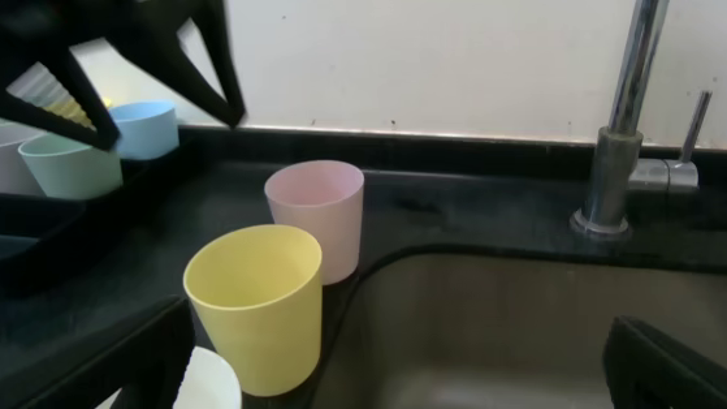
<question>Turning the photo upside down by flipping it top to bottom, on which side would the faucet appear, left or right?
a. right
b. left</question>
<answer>a</answer>
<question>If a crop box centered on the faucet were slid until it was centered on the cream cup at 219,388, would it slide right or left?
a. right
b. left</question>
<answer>b</answer>
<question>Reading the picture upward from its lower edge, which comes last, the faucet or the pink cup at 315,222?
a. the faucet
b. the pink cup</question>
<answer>a</answer>
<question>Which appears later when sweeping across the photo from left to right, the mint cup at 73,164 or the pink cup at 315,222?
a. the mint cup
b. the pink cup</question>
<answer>b</answer>
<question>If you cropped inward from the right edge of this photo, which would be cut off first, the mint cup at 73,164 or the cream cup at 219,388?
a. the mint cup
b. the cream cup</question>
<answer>b</answer>
